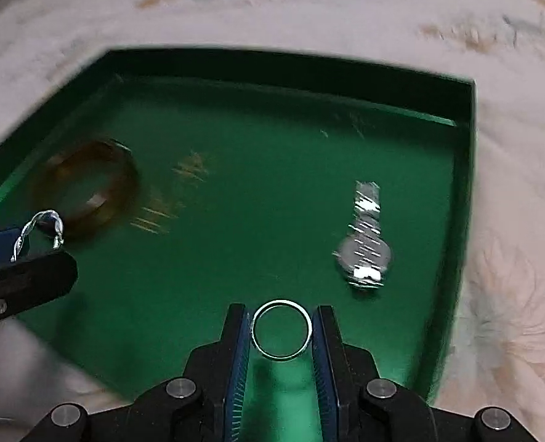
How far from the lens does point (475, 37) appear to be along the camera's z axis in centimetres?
27.8

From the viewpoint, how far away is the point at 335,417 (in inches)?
2.85

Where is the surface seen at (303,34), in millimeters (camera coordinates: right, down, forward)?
(27, -168, 312)

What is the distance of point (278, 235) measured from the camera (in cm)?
17.9

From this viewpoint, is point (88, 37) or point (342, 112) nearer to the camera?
point (342, 112)

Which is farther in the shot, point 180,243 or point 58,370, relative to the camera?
point 180,243

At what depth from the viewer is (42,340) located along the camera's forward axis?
157 millimetres

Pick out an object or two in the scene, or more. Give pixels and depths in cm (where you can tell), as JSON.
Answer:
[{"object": "silver watch", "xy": [365, 238], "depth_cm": 16.2}, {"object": "thin silver ring", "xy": [282, 329]}]

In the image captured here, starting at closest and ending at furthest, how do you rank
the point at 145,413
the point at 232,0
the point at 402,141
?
the point at 145,413
the point at 402,141
the point at 232,0

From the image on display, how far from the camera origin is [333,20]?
326 mm

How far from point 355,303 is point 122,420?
106mm

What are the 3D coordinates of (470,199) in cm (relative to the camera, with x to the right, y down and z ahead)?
(8.0, -0.9, 13.9)

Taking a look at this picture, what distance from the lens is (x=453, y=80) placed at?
0.20 metres

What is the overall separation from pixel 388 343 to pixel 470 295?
0.04 metres

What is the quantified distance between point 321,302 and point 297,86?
156 millimetres

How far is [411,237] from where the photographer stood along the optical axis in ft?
0.55

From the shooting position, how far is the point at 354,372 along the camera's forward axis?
0.09 metres

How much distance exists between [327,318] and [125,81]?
0.955 ft
